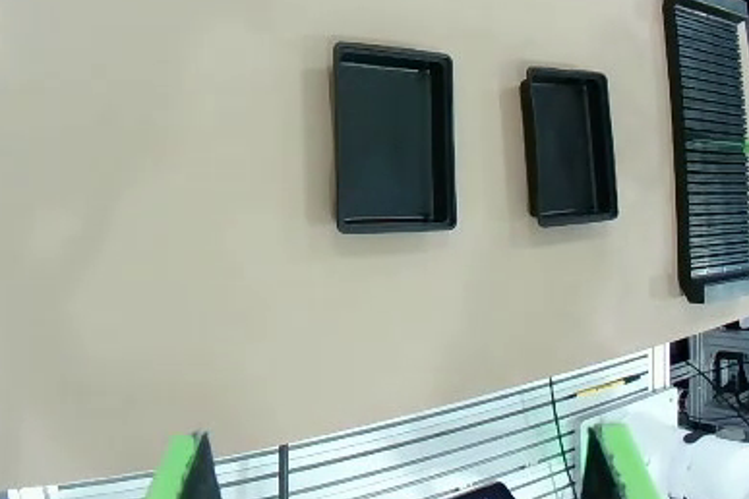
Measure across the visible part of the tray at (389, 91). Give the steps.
True size ≈ 12.5 cm
Edge pixels: (335, 138), (451, 136)
Apparent size = √((451 − 335)² + (138 − 136)²) = 116 px
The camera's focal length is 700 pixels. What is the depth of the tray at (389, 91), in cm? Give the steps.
Distance from the camera = focal length × true size / apparent size = 700 × 12.5 / 116 = 75.4 cm
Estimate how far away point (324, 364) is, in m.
0.690
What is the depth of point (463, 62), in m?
0.780
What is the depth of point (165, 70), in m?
0.607
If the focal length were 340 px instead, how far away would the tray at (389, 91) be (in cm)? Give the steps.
Distance from the camera = focal length × true size / apparent size = 340 × 12.5 / 116 = 36.6 cm
